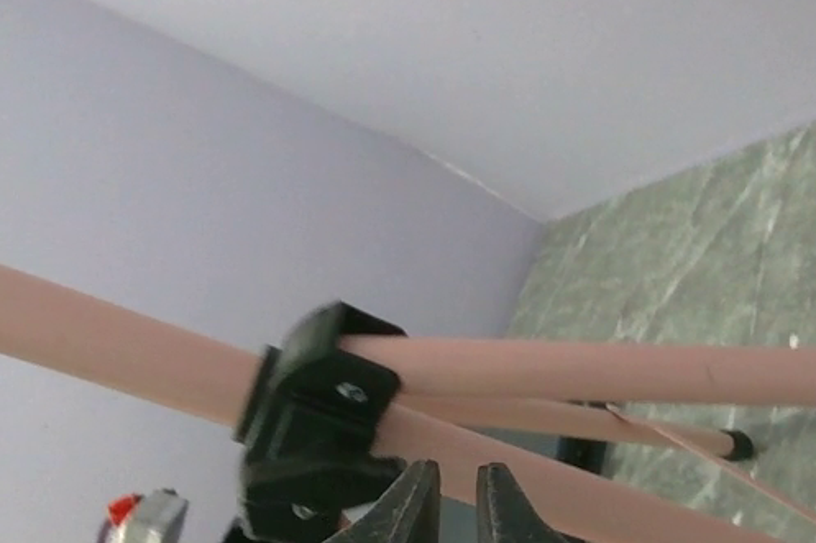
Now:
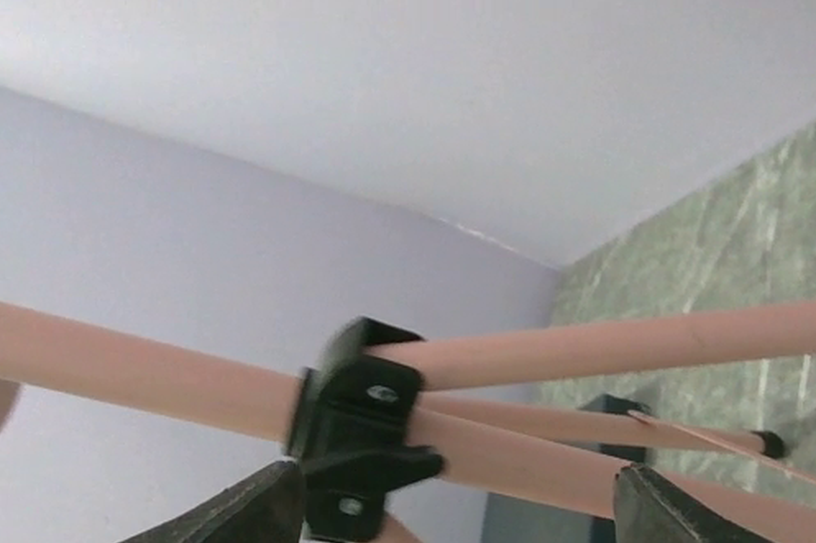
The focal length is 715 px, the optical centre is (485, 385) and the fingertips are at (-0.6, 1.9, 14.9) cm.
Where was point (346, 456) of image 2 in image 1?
[305, 466]
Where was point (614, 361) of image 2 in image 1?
[616, 387]
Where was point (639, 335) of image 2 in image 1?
[650, 362]
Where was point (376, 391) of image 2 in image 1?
[346, 388]
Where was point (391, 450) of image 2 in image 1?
[354, 462]
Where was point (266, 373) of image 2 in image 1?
[223, 348]
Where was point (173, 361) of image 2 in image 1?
[119, 326]
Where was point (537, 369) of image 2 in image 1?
[534, 382]
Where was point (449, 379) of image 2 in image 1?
[428, 387]
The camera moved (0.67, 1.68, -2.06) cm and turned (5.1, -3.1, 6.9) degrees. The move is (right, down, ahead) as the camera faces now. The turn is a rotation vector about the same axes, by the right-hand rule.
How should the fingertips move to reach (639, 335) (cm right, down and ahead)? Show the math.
In image 1: (650, 362)
Lens distortion: small
Corrected for the turn = (650, 362) rotated by (-5.1, 3.1, -6.9) degrees = (691, 403)
Parallax in y = 403 - 335 = 68 px
Pixels from centre = 403 - 385 = 18 px
Depth = (focal length * move down - pixels from centre * move ahead) / parallax = (715 * 1.68 - 18 * (-2.06)) / 68 = (1201.2 - (-37.08)) / 68 = 1238.28 / 68 = 18.2 cm
Right of the camera = (x - centre x) * depth / focal length = (639 - 485) * 18.2 / 715 = 3.9 cm
Down from the camera = (y - centre y) * depth / focal length = (335 - 385) * 18.2 / 715 = -1.3 cm
Offset = (right, down, depth) - fingertips = (3.9, -1.3, 18.2) - (-0.6, 1.9, 14.9) = (4.5, -3.2, 3.3) cm
Between the fingers? no
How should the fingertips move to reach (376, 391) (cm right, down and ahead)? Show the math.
In image 1: (346, 388)
Lens distortion: small
Corrected for the turn = (346, 388) rotated by (-5.1, 3.1, -6.9) degrees = (390, 466)
Parallax in y = 466 - 391 = 75 px
Pixels from centre = 466 - 385 = 81 px
Depth = (focal length * move down - pixels from centre * move ahead) / parallax = (715 * 1.68 - 81 * (-2.06)) / 75 = (1201.2 - (-166.86)) / 75 = 1368.06 / 75 = 18.2 cm
Right of the camera = (x - centre x) * depth / focal length = (376 - 485) * 18.2 / 715 = -2.8 cm
Down from the camera = (y - centre y) * depth / focal length = (391 - 385) * 18.2 / 715 = 0.2 cm
Offset = (right, down, depth) - fingertips = (-2.8, 0.2, 18.2) - (-0.6, 1.9, 14.9) = (-2.2, -1.7, 3.3) cm
Between the fingers? no
